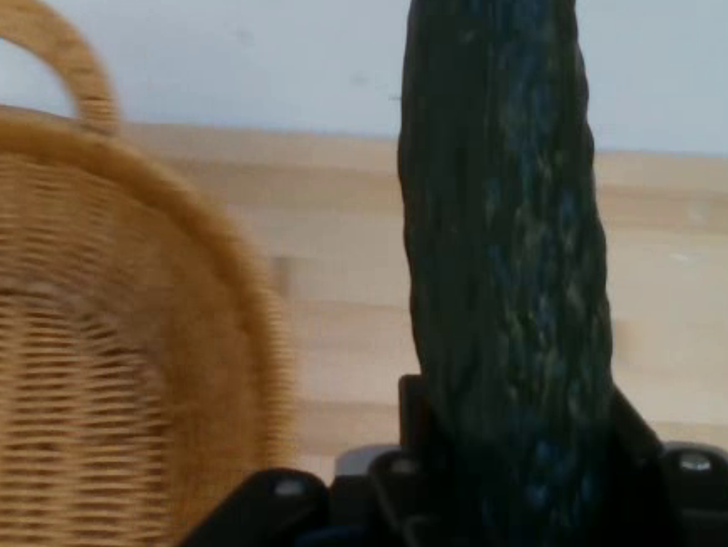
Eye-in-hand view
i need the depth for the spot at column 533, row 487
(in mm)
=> About 147 mm
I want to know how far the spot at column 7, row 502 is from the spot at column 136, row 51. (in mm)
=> About 240 mm
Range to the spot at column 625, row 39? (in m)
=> About 0.547 m
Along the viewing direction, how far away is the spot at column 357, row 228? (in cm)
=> About 48.0 cm
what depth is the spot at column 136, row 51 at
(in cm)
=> About 51.9 cm
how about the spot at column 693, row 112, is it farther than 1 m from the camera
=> No
